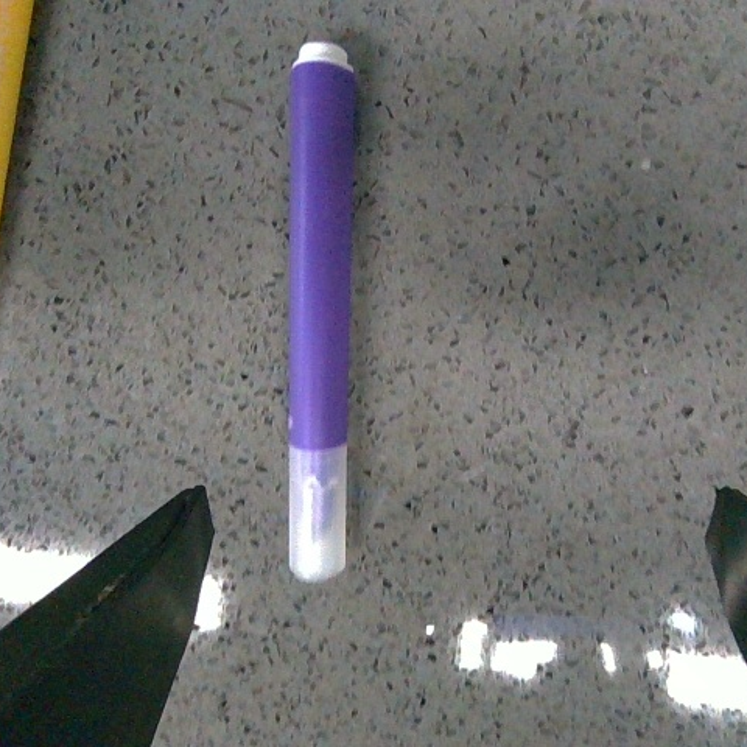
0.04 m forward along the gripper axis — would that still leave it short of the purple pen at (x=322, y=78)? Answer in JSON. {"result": true}
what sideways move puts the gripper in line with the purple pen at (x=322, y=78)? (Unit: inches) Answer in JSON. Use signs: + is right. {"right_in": -1.0}
